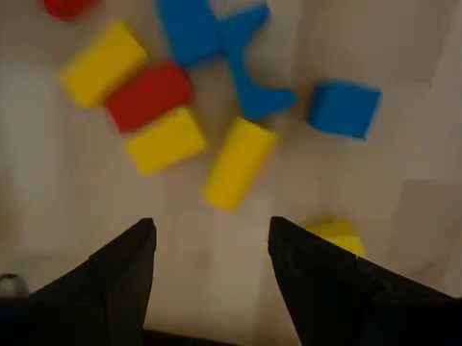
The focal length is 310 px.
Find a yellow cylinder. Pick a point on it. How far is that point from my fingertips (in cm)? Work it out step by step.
Where the fingertips would meet: at (213, 230), depth: about 11.0 cm
Yellow cylinder: at (239, 164), depth: about 20.2 cm
Forward = object depth - fingertip depth = 20.2 - 11.0 = 9.2 cm
Right of the fingertips: about 2.5 cm
Down from the fingertips: about -2.6 cm
Straight-line distance = sqrt(forward^2 + right^2 + down^2) = sqrt(9.2^2 + 2.5^2 + (-2.6)^2) = 9.9 cm
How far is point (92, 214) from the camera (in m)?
0.264
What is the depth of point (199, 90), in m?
0.220
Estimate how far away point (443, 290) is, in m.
0.232
